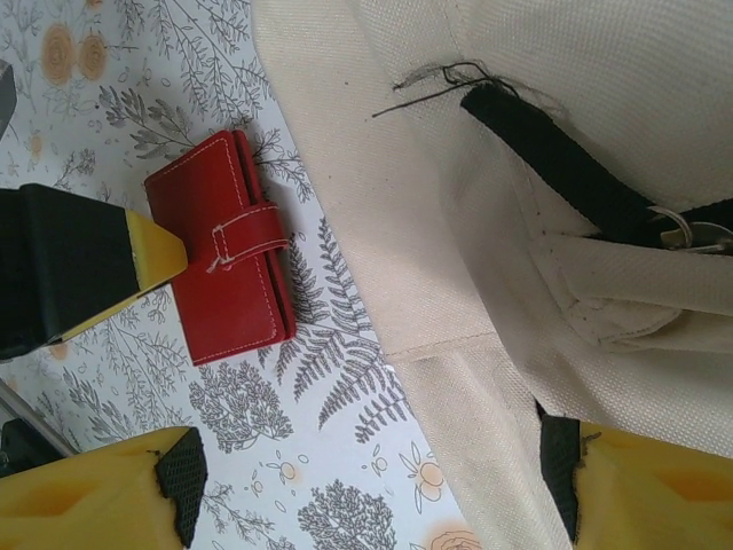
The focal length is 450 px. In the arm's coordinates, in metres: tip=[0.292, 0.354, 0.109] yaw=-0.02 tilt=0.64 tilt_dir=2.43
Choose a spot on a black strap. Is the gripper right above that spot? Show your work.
Black strap: pixel (550, 155)
Going straight down, the gripper lands at: (468, 372)
Error right in the image: about 0.031 m
Error up in the image: about 0.060 m
Image right, in the arm's axes = (cos(yaw), sin(yaw)) = (cos(-0.02), sin(-0.02)) = (1.000, -0.020)
Image up, in the arm's axes = (-sin(yaw), cos(yaw)) = (0.020, 1.000)
Move = error right * image right + error up * image up = 0.031 * (1.000, -0.020) + 0.060 * (0.020, 1.000) = (0.032, 0.059) m
Target = tip + move = (0.292, 0.354) + (0.032, 0.059) = (0.324, 0.413) m
Length of the move = sqrt(0.032^2 + 0.059^2) = 0.067 m
Lined up (within 0.02 m)? 0.067 >= 0.02, so no
